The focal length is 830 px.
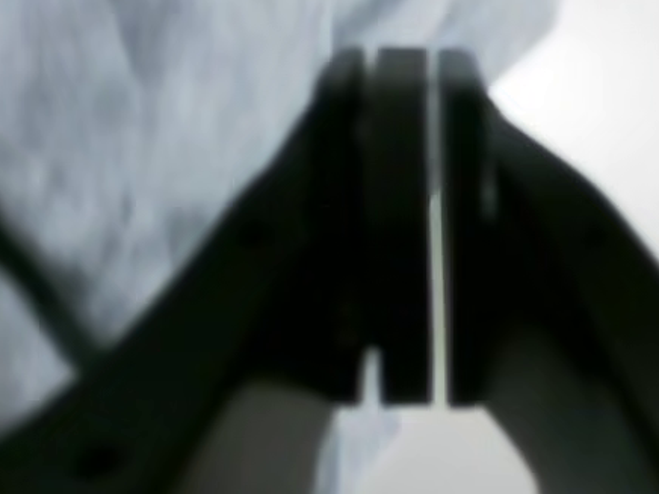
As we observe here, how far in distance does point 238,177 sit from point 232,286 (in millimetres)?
133

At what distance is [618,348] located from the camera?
0.221 ft

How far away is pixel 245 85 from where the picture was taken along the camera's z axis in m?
0.207

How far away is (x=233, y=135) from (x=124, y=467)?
0.153 m

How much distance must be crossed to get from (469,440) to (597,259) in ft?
0.681

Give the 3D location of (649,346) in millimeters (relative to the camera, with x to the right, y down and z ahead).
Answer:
(27, 8, 67)

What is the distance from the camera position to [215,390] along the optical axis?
0.225 feet

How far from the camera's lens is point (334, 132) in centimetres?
10.0

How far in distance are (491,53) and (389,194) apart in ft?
0.566

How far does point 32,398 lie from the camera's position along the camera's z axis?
0.191m

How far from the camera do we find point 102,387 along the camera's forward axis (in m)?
0.069

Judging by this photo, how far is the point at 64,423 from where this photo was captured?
2.60 inches

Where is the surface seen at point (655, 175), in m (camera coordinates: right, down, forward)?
(0.128, -0.028, 0.312)

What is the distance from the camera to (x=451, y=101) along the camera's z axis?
99 mm

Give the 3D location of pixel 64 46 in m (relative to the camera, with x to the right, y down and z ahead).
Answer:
(-0.056, -0.043, 0.183)

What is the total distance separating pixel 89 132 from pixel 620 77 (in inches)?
7.61

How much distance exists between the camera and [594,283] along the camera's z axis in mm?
75
